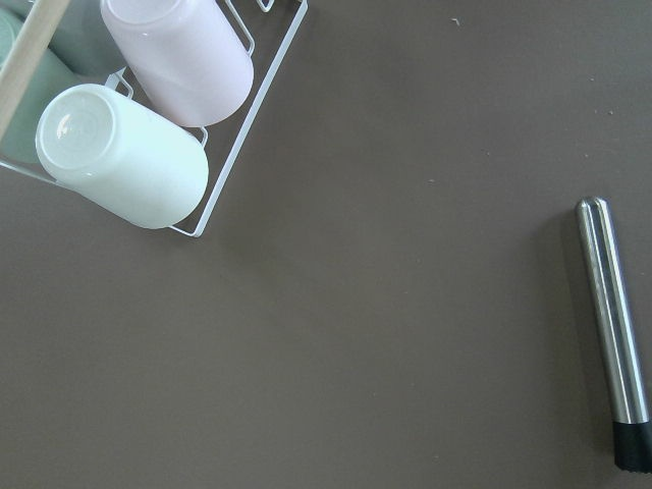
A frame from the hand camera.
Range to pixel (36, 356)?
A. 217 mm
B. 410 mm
B
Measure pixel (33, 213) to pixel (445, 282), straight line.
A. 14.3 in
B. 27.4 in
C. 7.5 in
A
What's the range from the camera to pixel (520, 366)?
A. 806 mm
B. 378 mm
B
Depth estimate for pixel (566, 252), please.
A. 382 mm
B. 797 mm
A
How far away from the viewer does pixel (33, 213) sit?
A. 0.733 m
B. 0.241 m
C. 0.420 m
C
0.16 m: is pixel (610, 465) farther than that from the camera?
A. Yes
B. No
A
